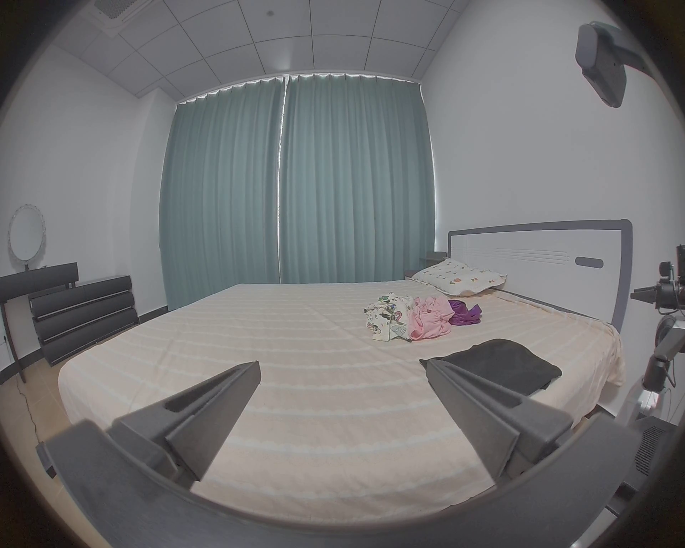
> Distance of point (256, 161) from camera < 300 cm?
yes
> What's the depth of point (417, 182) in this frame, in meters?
approximately 1.843 m
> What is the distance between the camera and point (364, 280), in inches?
approximately 76.2 in
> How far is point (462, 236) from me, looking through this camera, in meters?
approximately 1.414 m
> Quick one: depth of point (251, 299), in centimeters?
approximately 104.5 cm
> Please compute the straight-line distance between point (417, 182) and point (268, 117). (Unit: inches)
approximately 72.4 in
